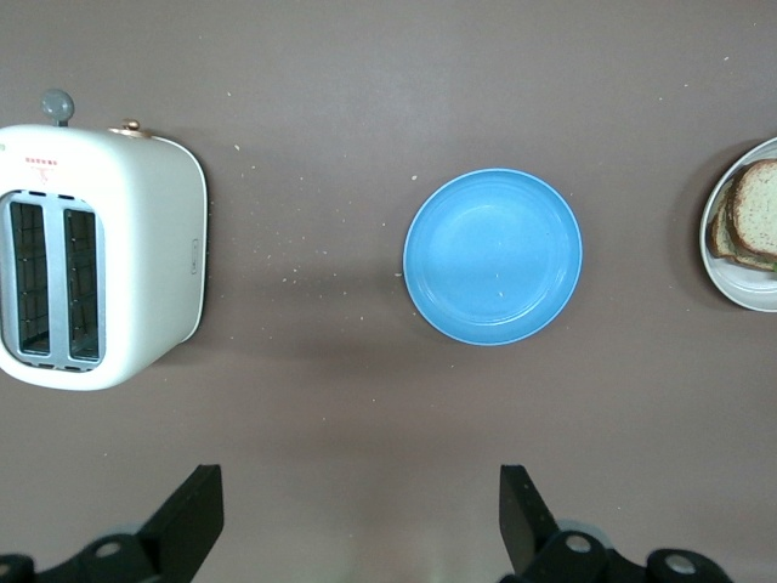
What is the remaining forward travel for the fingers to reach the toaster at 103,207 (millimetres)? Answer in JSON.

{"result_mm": 215}

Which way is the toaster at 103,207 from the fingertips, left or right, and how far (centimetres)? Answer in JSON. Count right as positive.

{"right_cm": -21.8}

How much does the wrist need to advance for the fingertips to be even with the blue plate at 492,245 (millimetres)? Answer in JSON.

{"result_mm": 385}

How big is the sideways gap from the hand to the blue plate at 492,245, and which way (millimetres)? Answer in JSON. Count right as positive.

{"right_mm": 124}

